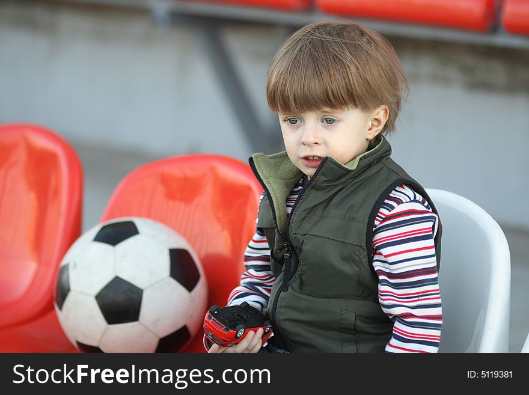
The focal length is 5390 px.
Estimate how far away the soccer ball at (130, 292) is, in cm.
578.9
